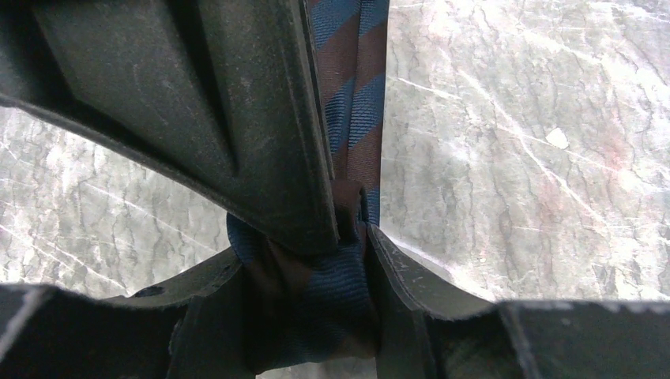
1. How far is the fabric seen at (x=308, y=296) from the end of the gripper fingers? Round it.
5cm
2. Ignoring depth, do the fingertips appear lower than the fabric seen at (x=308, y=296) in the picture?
no
